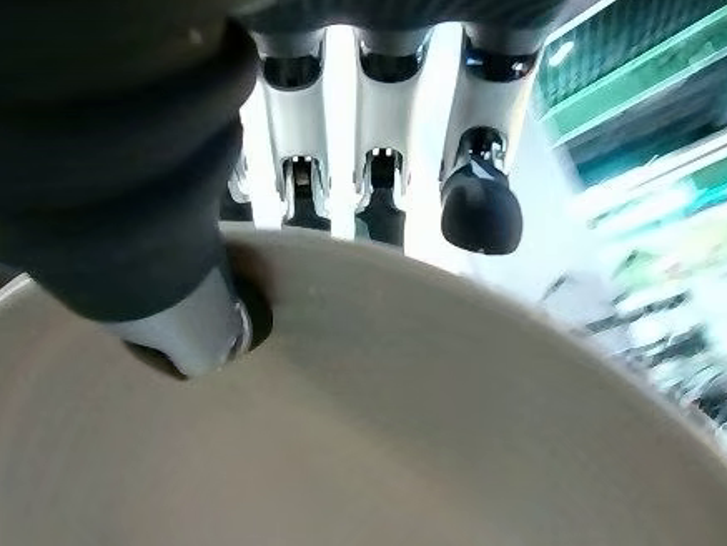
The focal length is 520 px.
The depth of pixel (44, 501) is 12.3 cm.
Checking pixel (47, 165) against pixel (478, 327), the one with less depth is pixel (47, 165).
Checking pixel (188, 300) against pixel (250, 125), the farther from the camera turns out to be pixel (250, 125).
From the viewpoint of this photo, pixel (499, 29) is 9.4 cm away.
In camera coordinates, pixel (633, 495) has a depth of 8.6 cm.
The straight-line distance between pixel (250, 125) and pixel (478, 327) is 16.8 cm.
